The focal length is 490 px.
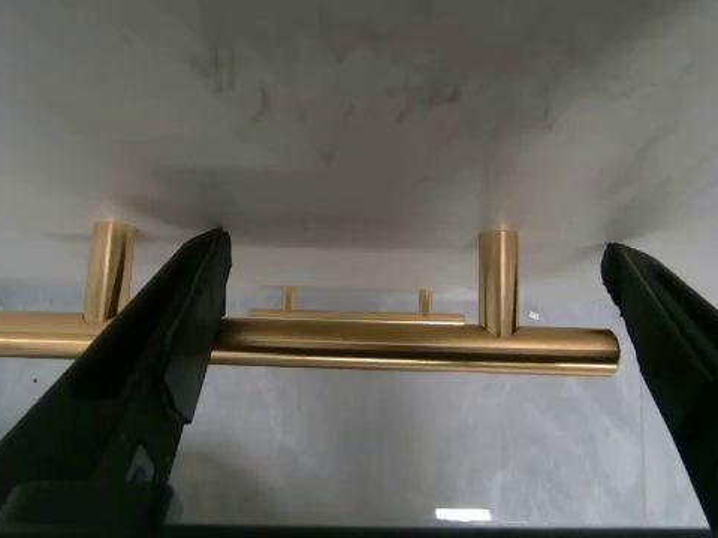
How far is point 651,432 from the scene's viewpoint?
19.28 inches

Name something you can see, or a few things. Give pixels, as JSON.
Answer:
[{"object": "handle", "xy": [356, 347]}]

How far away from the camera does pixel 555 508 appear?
1.572 ft

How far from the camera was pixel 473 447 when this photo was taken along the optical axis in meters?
0.496

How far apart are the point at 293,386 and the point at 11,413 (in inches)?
11.83

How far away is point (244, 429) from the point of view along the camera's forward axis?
0.514 meters

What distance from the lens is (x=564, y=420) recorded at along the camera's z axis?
497 millimetres

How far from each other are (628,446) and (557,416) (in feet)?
0.256

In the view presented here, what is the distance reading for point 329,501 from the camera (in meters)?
0.495

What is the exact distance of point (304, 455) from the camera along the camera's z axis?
505 mm

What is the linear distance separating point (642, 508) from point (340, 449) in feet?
1.013

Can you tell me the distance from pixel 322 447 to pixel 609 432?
0.296 m

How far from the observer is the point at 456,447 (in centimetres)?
49.7

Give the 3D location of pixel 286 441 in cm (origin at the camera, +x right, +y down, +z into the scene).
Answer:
(-7.4, 17.8, 50.9)

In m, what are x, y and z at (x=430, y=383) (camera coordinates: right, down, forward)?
(0.075, 0.119, 0.510)
